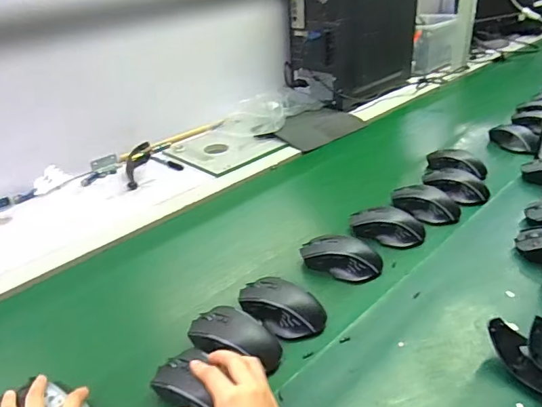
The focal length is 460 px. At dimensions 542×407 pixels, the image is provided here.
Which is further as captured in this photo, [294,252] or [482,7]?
[482,7]

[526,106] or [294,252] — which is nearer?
[294,252]

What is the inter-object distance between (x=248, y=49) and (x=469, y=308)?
0.840 m

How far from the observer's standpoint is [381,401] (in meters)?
0.473

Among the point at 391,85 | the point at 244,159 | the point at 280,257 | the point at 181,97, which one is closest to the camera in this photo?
the point at 280,257

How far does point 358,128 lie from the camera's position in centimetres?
116.1

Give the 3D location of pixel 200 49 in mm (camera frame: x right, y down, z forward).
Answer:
(-167, -366, 1100)

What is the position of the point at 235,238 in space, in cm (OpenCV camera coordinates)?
(-6.2, 6.1, 80.1)

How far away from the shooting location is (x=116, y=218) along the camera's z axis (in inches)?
32.82

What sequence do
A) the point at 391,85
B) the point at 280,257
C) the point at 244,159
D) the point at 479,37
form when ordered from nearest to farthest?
1. the point at 280,257
2. the point at 244,159
3. the point at 391,85
4. the point at 479,37

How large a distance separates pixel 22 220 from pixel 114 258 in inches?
9.01

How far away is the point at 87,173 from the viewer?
3.228ft

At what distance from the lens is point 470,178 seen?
82.4 centimetres

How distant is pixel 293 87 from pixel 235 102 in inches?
7.09

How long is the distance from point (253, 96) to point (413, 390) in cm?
89.4

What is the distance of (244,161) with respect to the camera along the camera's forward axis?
3.260ft

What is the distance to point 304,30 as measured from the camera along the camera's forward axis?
1.185 metres

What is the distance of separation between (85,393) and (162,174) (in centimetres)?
55.8

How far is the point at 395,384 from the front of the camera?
48.9 cm

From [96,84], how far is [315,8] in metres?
0.558

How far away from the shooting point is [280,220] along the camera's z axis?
33.73 inches

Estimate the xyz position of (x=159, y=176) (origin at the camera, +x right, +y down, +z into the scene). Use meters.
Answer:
(-0.231, -0.057, 0.955)
